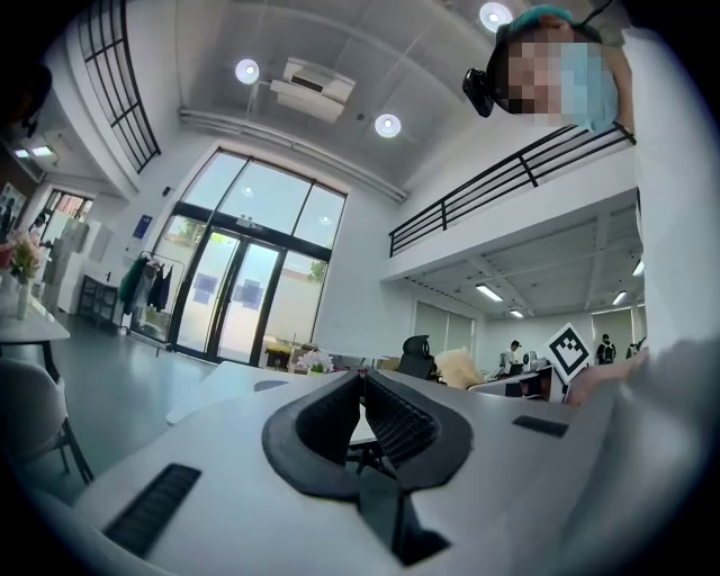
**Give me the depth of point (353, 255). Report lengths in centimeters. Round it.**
Roughly 365 cm.

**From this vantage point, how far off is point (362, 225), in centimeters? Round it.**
Estimated at 392 cm.

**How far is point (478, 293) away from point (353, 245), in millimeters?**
They're about 3535 mm apart.

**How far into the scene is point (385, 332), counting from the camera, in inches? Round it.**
Approximately 144 in.

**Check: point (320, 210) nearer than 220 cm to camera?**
No.

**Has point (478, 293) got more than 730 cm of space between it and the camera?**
No.

